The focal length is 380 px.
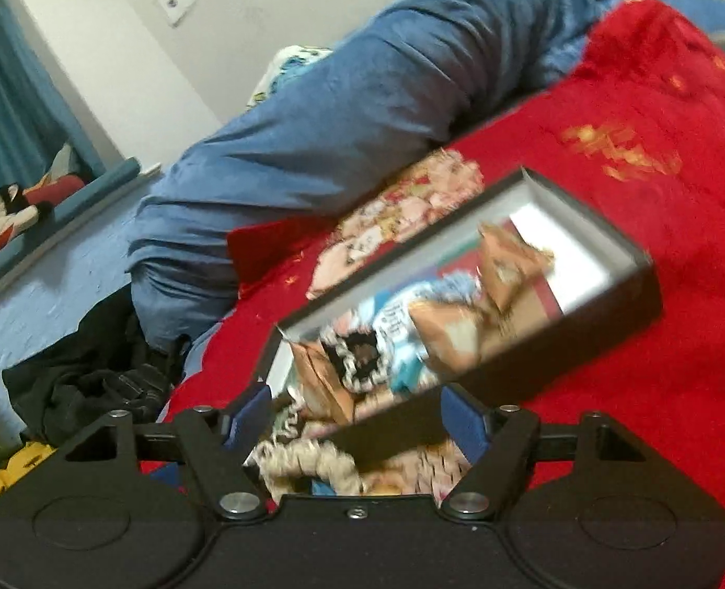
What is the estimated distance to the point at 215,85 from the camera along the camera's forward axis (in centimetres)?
132.5

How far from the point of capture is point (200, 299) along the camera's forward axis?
775 millimetres

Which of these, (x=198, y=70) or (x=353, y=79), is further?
(x=198, y=70)

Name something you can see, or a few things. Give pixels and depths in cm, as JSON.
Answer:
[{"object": "box", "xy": [594, 326], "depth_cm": 16.8}]

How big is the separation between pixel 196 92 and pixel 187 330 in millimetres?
1136

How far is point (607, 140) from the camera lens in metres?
0.331

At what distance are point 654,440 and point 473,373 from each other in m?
0.098

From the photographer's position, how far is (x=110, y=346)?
71.5cm

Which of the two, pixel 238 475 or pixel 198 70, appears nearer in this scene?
pixel 238 475

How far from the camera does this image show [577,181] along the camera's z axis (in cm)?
32.1

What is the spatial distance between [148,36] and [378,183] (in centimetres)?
140.0

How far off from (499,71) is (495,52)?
4.3 cm

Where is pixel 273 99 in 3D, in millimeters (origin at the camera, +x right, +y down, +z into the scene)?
(-170, -376, 673)

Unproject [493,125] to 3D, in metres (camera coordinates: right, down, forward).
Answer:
(0.230, -0.295, 0.612)

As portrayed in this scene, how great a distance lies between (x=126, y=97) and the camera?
3.629 feet

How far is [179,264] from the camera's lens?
28.57 inches

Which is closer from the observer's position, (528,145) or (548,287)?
(548,287)

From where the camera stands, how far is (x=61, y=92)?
38.03 inches
